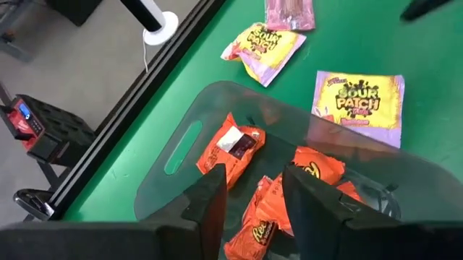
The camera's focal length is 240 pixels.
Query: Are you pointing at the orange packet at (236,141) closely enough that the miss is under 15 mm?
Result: No
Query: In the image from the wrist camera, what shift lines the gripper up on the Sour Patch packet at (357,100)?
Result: Slide 113 mm right and 6 mm up.
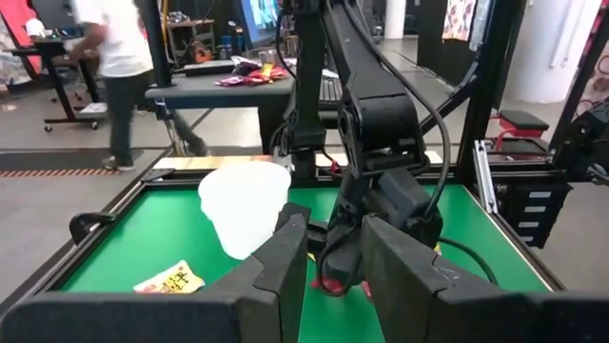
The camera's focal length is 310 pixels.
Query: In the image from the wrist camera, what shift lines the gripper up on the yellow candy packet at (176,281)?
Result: Slide 203 mm left and 246 mm down.
